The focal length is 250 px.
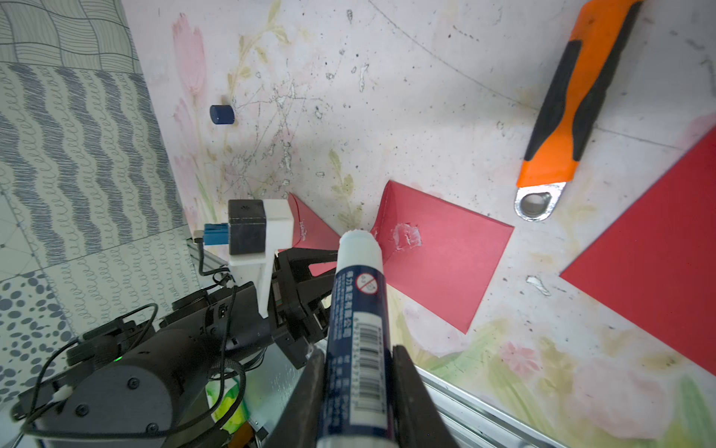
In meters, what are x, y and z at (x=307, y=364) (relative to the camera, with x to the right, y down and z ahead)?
(-0.015, 0.043, 0.080)

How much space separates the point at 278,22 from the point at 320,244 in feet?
0.793

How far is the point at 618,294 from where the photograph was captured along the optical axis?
0.162 m

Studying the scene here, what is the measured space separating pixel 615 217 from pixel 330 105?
0.240 metres

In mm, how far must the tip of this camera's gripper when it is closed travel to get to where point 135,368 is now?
150

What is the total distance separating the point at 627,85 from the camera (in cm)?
13.4

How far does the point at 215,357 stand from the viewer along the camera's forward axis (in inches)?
8.39

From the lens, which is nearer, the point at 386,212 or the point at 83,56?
the point at 386,212

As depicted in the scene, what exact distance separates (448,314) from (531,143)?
0.160 metres

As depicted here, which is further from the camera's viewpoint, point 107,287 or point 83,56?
point 107,287

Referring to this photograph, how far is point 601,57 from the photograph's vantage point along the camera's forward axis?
0.420 ft

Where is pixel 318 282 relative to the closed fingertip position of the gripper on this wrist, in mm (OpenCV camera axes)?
(-34, 4, 140)

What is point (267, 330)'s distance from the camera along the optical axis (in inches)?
9.04

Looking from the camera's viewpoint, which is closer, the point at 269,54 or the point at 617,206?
the point at 617,206

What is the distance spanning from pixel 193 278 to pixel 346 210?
0.664 m

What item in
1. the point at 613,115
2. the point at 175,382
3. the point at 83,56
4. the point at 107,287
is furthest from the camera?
the point at 107,287

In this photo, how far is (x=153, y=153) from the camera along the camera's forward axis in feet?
2.025

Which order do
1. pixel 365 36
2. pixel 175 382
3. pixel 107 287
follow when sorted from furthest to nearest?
pixel 107 287
pixel 365 36
pixel 175 382

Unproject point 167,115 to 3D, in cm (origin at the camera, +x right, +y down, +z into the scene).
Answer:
(-39.8, -20.6, 53.4)

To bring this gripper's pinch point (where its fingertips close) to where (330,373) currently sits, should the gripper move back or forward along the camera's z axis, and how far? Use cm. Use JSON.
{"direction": "back", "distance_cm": 1.7}

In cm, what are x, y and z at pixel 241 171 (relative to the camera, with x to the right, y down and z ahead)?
(-18.6, -7.4, 41.3)

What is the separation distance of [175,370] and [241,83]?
32.4cm

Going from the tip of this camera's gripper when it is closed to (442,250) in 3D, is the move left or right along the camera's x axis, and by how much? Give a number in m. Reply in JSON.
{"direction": "right", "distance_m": 0.080}

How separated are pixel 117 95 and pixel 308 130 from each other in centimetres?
56.4

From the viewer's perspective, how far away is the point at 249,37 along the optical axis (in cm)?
30.7

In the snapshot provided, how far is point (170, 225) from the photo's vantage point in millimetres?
667

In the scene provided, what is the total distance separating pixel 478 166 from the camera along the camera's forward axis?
0.191 meters
